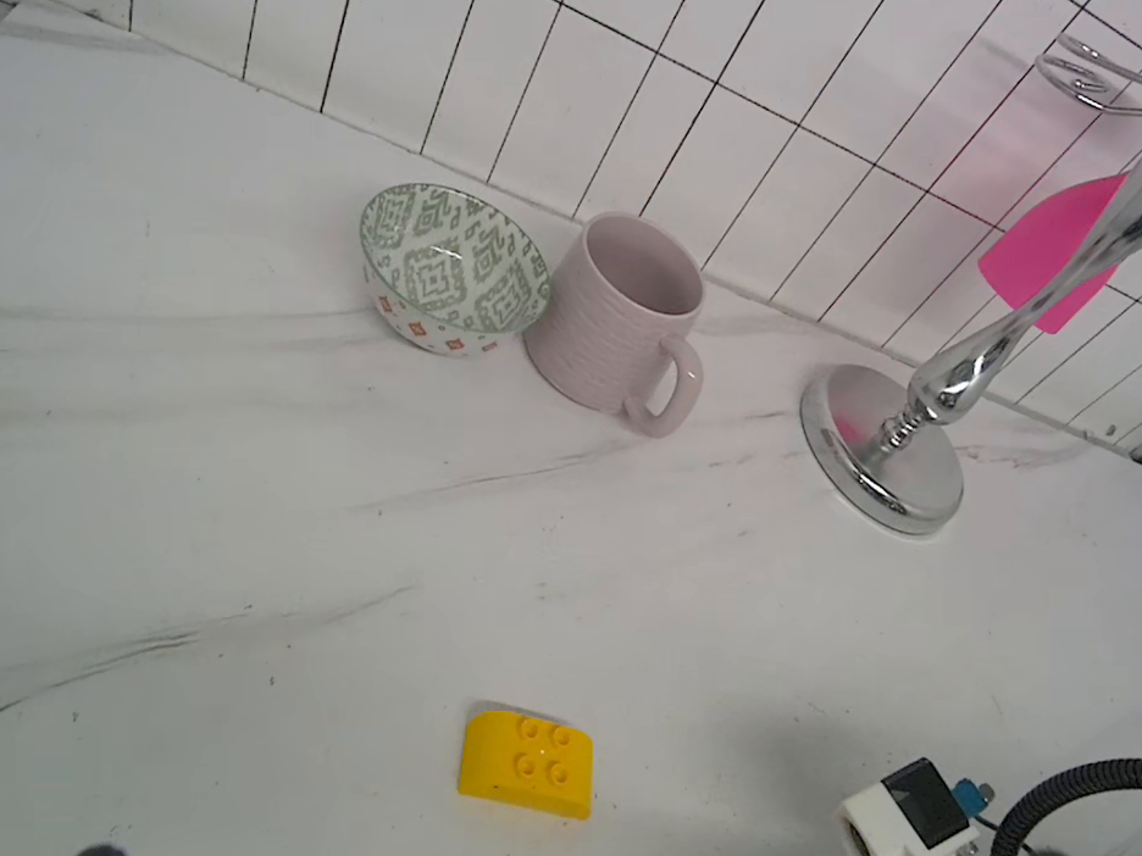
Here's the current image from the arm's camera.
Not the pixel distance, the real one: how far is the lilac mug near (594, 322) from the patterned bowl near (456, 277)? Around 9.5 centimeters
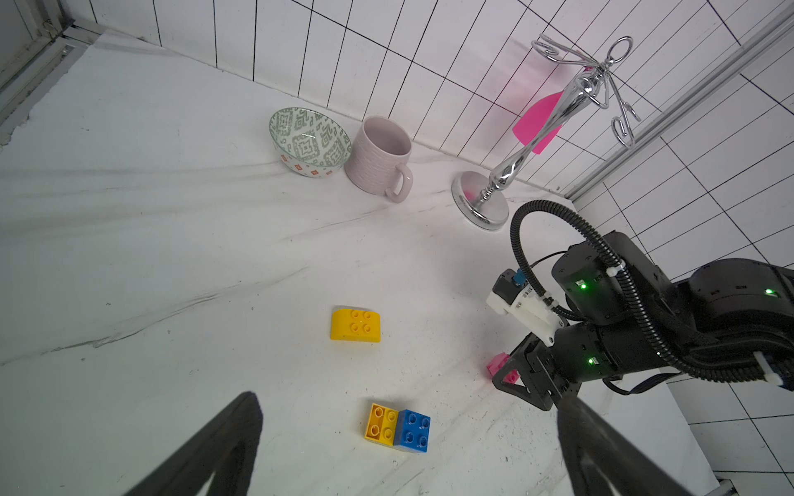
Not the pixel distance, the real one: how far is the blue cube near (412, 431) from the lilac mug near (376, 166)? Around 34.4 centimeters
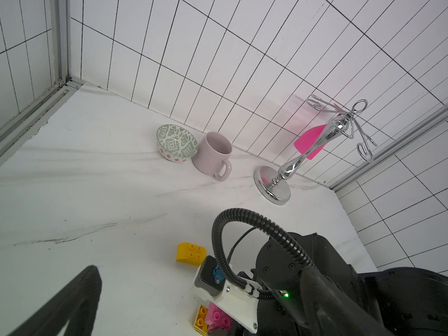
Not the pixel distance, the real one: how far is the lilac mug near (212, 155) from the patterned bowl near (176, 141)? Around 11.0 centimeters
